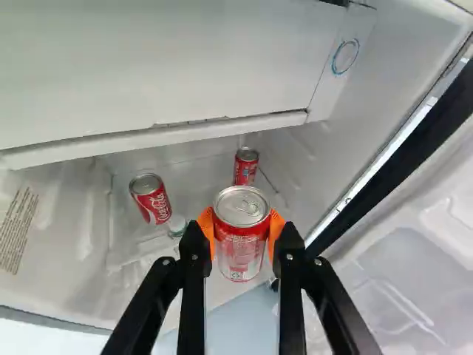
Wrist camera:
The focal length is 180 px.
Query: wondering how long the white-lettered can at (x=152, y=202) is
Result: 110 mm
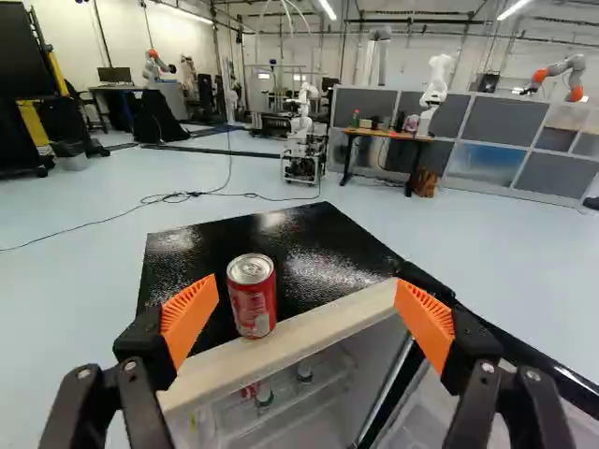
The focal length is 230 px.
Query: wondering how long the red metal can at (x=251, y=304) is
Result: 113 mm
